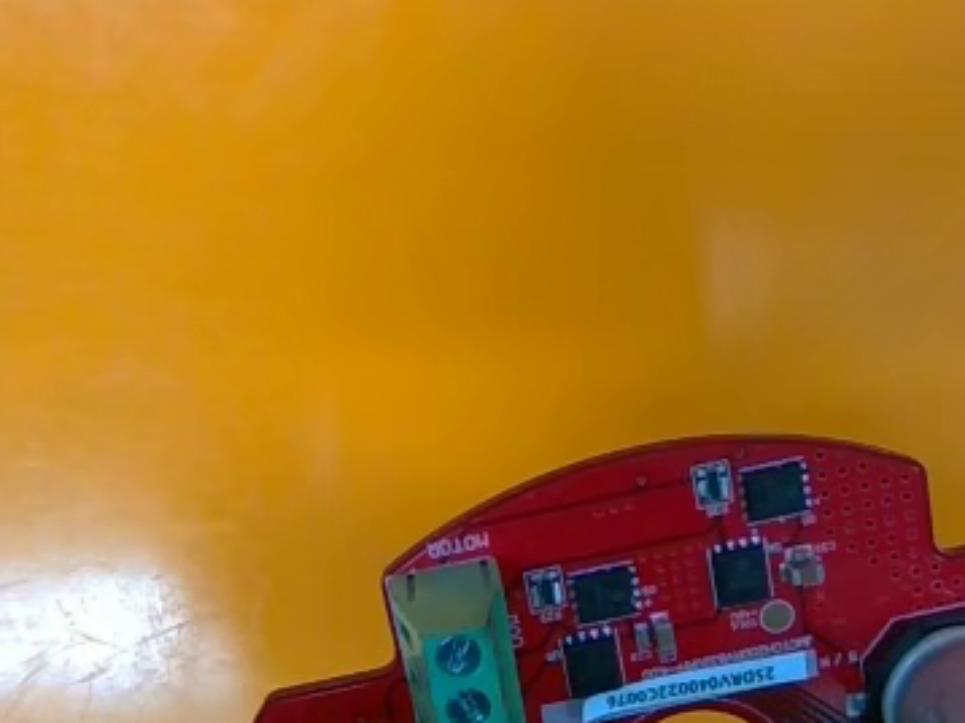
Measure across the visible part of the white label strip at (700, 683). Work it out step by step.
Physical span ~ 2.9 cm
Opposite edges: (544, 714), (816, 661)
Span in pixels = sqrt((816 - 544)**2 + (714 - 661)**2) = 277 px
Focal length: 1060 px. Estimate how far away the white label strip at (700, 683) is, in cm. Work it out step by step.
Depth = focal length * physical span / span in pixels = 1060 * 2.9 / 277 = 11.1 cm
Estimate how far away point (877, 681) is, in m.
0.11
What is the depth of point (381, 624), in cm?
19.2
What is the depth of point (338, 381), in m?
0.17
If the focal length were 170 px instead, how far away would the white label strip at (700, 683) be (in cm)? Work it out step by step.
Depth = focal length * physical span / span in pixels = 170 * 2.9 / 277 = 1.8 cm
